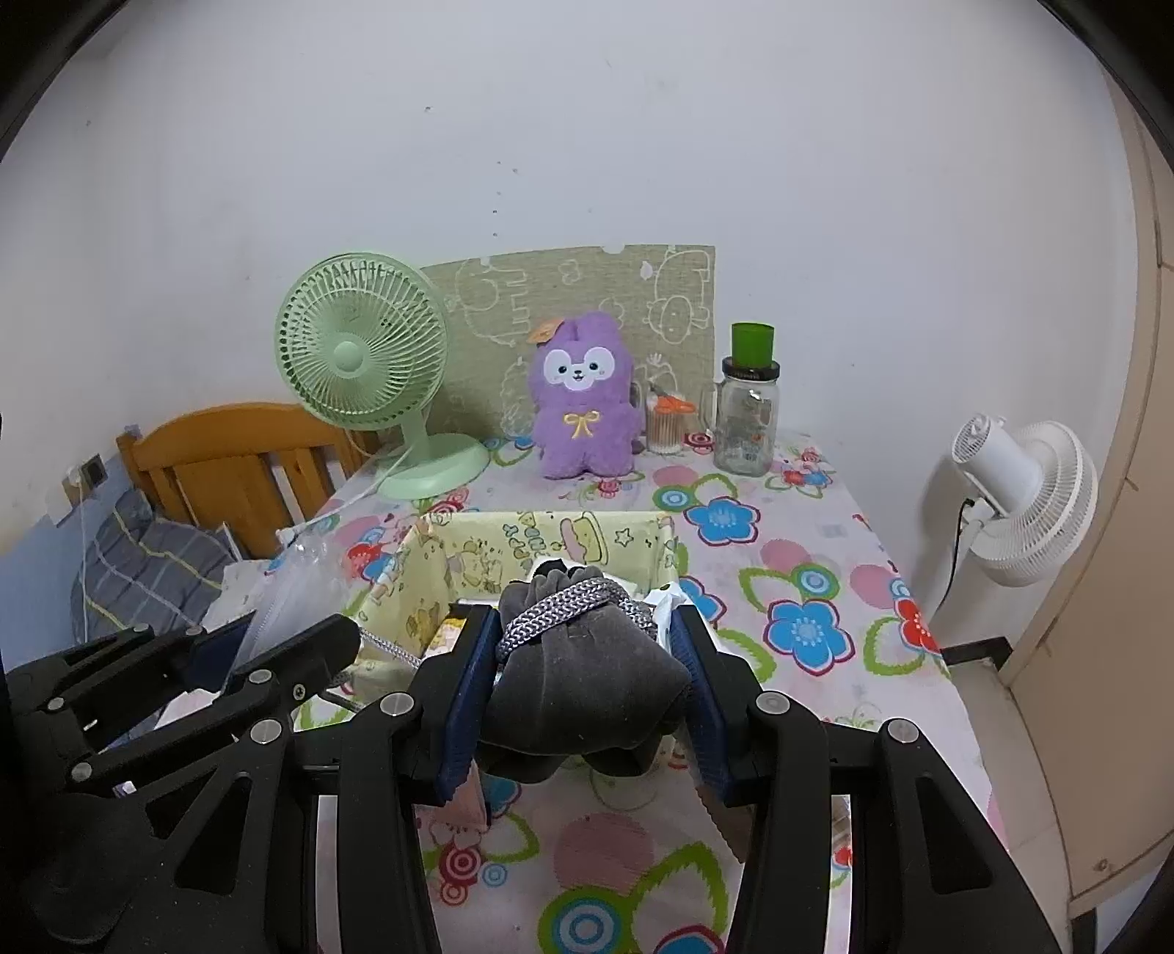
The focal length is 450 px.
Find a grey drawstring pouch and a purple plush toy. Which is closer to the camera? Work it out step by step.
Grey drawstring pouch: pixel (593, 690), depth ≈ 9.2 cm
Purple plush toy: pixel (588, 422), depth ≈ 54.2 cm
Depths: 9.2 < 54.2
Answer: grey drawstring pouch
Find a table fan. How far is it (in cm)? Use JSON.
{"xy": [360, 339], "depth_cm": 41.0}
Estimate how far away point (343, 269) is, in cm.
37.8
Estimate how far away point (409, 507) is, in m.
0.546
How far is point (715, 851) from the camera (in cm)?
19.6
